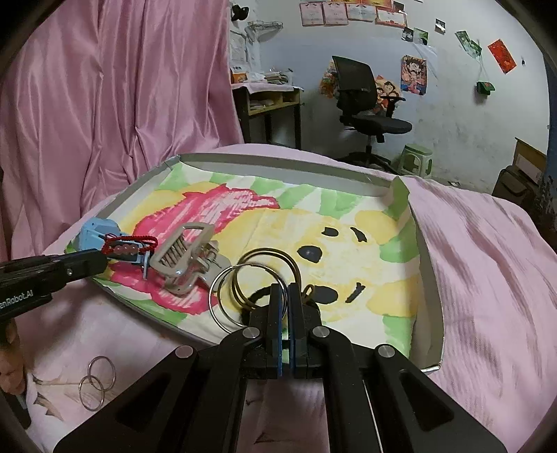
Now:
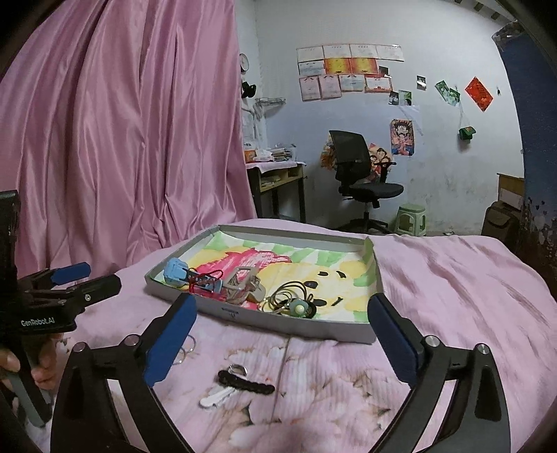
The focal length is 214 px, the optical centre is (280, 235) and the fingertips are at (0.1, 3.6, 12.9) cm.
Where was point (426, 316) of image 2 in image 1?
[483, 329]
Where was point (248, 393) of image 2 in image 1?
out of view
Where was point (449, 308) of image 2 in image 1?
[504, 314]
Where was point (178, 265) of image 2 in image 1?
[94, 231]
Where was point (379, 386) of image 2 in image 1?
out of view
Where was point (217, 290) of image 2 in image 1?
[144, 272]
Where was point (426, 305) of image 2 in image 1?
[483, 309]
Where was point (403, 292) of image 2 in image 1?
[453, 280]
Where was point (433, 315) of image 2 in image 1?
[490, 328]
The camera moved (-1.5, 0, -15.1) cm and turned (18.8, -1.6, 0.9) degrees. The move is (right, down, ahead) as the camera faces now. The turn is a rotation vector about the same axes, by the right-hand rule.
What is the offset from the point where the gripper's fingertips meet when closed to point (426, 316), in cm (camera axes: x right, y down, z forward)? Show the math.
In image 1: (483, 329)
Lens distortion: too large to triangulate
Estimated depth: about 22.3 cm
Right of the camera: about 19.6 cm
Down from the camera: about 10.9 cm
Offset = (right, down, depth) - fingertips = (19.6, 10.9, 22.3) - (0.1, 3.6, 12.9) = (19.5, 7.3, 9.4) cm
Would closing now pinch that exact spot? no
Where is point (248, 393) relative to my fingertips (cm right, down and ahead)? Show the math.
In image 1: out of view, so can't triangulate
Estimated depth: about 15.6 cm
Right of the camera: about -2.9 cm
Down from the camera: about 14.6 cm
Offset = (right, down, depth) - fingertips = (-2.9, 14.6, 15.6) - (0.1, 3.6, 12.9) = (-3.0, 11.0, 2.7) cm
Would closing now pinch that exact spot? no
